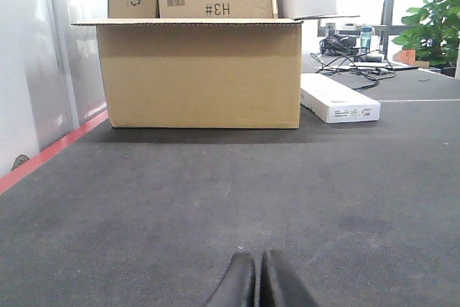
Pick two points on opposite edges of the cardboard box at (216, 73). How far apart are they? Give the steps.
Real size ≈ 44.5 cm
Endpoints: (102, 73), (299, 73)
Size in pixels = 299 − 102 = 197 px
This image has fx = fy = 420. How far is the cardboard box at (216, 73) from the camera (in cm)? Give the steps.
Depth = focal length × real size / size in pixels = 420 × 44.5 / 197 = 94.9 cm
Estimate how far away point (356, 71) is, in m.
1.995
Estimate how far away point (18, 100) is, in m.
0.819
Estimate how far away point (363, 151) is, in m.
0.837
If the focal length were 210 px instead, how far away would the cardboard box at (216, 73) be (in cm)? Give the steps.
Depth = focal length × real size / size in pixels = 210 × 44.5 / 197 = 47.4 cm
